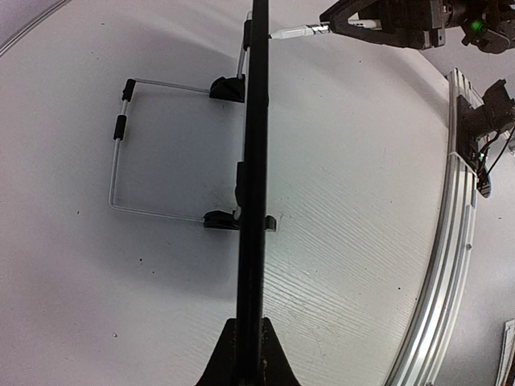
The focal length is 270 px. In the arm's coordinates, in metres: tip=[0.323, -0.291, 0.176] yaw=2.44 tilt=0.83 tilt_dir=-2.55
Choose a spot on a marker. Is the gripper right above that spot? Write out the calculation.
Marker: at (320, 28)
Where the gripper would land: (201, 298)
Gap right in the picture ≈ 0.062 m
Gap up in the picture ≈ 0.199 m
Picture right, in the arm's axes = (cos(yaw), sin(yaw)) = (cos(2.44), sin(2.44)) = (-0.764, 0.645)
Picture up, in the arm's axes = (-sin(yaw), cos(yaw)) = (-0.645, -0.764)
Move = gap right × picture right + gap up × picture up = 0.062 × (-0.764, 0.645) + 0.199 × (-0.645, -0.764) = (-0.176, -0.112) m
Goal = tip + move = (0.323, -0.291) + (-0.176, -0.112) = (0.147, -0.403) m
Distance to move = √((-0.176)² + (-0.112)²) = 0.209 m
Lined up (within 0.02 m)? 0.209 ≥ 0.02, so no
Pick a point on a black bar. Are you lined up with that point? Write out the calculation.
Black bar: at (251, 273)
Where the gripper would land: (201, 298)
Gap right in the picture ≈ -0.010 m (measured parallel to the ground, though from here the point appears right of the landing spot)
Gap up in the picture ≈ 0.020 m
Picture right, in the arm's axes = (cos(yaw), sin(yaw)) = (cos(2.44), sin(2.44)) = (-0.764, 0.645)
Picture up, in the arm's axes = (-sin(yaw), cos(yaw)) = (-0.645, -0.764)
Move = gap right × picture right + gap up × picture up = -0.010 × (-0.764, 0.645) + 0.020 × (-0.645, -0.764) = (-0.005, -0.022) m
Goal = tip + move = (0.323, -0.291) + (-0.005, -0.022) = (0.318, -0.313) m
Distance to move = √((-0.005)² + (-0.022)²) = 0.023 m
Lined up (within 0.02 m)? 0.023 ≥ 0.02, so no
